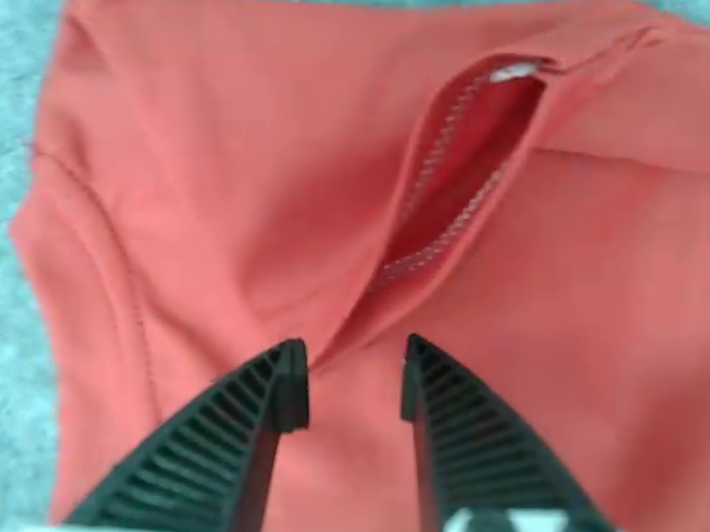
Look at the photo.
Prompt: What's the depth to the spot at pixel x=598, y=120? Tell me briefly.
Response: It's roughly 5.7 inches from the lens.

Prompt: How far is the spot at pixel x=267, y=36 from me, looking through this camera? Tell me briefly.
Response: The camera is 5.8 inches from the spot at pixel x=267, y=36.

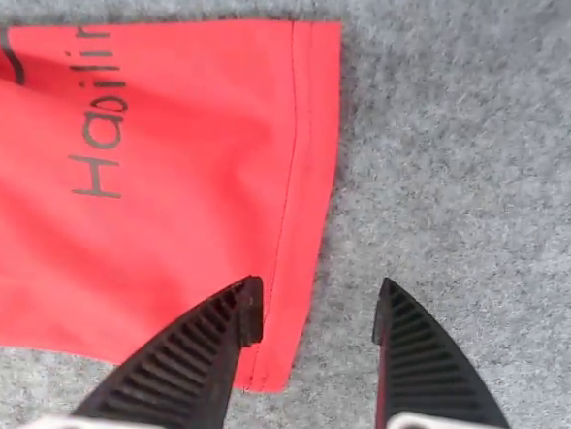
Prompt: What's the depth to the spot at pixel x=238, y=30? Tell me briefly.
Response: It's roughly 6.2 inches from the lens.

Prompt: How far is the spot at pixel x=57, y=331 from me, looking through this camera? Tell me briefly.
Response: The camera is 7.9 inches from the spot at pixel x=57, y=331.

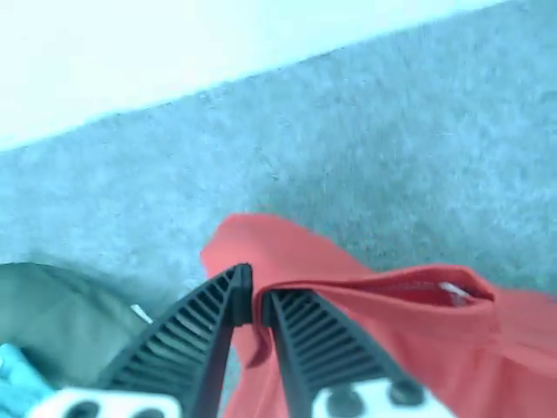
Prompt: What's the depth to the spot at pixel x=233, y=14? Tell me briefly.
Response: It's roughly 11.6 inches from the lens.

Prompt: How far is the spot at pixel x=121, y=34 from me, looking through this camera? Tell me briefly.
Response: The camera is 11.4 inches from the spot at pixel x=121, y=34.

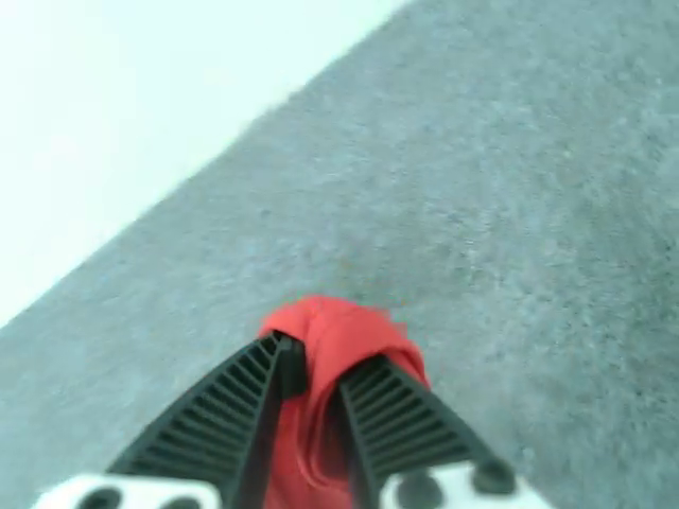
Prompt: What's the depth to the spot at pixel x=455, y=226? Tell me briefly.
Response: It's roughly 15.2 inches from the lens.

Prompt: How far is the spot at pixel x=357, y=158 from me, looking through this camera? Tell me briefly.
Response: The camera is 17.5 inches from the spot at pixel x=357, y=158.

